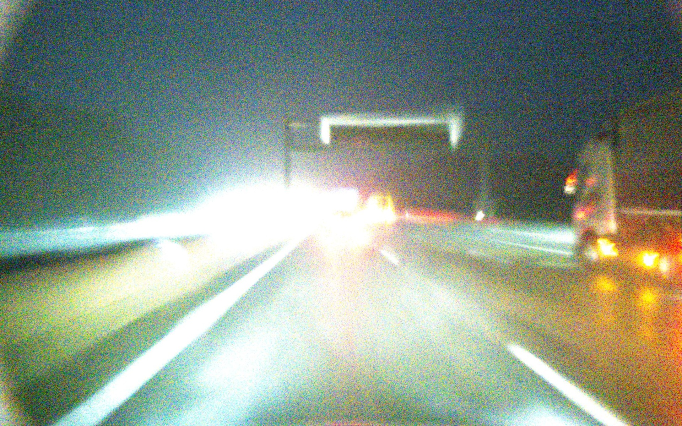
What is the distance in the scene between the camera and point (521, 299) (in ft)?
33.4

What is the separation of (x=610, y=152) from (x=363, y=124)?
40.4 metres

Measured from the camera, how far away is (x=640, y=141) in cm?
1335

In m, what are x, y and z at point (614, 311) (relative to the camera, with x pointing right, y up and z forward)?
(4.20, -1.53, 8.98)

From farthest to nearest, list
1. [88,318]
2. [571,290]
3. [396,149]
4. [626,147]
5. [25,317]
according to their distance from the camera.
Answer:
1. [396,149]
2. [626,147]
3. [571,290]
4. [88,318]
5. [25,317]

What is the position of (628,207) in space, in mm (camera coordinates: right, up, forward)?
(6774, 58, 13780)

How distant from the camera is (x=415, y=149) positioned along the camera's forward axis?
180 ft

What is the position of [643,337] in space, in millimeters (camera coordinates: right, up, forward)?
(3664, -1505, 7068)

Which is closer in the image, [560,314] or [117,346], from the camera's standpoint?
[117,346]

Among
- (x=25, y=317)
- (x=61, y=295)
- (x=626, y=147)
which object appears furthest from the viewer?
(x=626, y=147)

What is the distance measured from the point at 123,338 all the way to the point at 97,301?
1.89 ft

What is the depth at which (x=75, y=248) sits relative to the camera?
10951 millimetres

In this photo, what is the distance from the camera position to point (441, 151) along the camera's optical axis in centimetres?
5479

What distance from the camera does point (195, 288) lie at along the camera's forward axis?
1120 centimetres

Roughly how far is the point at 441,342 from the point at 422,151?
4894 cm

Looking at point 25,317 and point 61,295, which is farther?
point 61,295

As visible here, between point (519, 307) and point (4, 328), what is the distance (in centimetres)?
721

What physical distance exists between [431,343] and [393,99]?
48.9 metres

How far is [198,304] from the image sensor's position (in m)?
9.26

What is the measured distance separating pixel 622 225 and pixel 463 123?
41353 mm

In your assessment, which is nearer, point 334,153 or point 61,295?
point 61,295

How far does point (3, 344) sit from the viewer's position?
16.6 ft

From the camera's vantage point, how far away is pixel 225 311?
8728 mm
